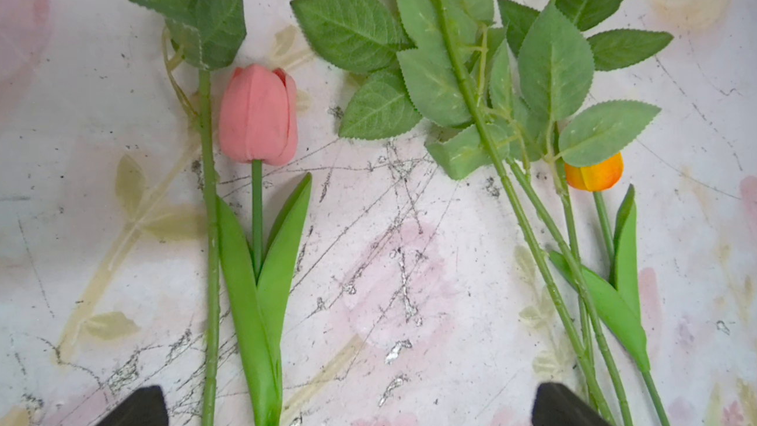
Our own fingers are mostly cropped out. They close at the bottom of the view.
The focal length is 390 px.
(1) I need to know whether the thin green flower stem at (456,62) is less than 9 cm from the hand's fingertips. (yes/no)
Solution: no
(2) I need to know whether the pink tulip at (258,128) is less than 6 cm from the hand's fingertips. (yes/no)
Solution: no
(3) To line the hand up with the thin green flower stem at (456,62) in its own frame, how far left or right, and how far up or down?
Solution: right: 5.9 cm, then up: 4.7 cm
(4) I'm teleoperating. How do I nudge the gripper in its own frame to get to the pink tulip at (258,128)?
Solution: left: 4.0 cm, then up: 3.2 cm, then forward: 10.1 cm
